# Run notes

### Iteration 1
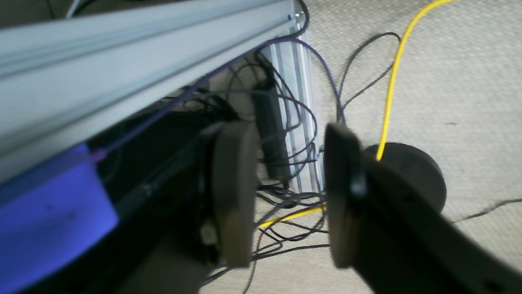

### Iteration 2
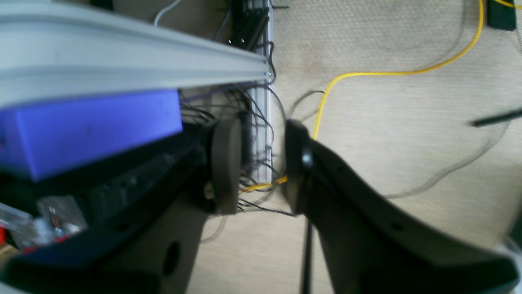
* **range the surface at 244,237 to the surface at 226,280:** 277 mm
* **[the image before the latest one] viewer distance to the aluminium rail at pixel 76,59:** 188 mm
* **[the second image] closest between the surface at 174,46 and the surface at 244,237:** the surface at 174,46
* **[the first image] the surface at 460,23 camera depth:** 525 mm
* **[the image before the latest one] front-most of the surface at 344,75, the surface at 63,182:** the surface at 63,182
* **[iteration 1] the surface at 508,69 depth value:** 525 mm
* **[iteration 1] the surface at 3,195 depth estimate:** 140 mm
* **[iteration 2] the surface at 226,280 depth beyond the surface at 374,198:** 950 mm
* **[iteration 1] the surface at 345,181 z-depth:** 88 mm
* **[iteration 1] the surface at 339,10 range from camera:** 584 mm
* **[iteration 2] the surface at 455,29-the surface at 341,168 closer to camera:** the surface at 341,168
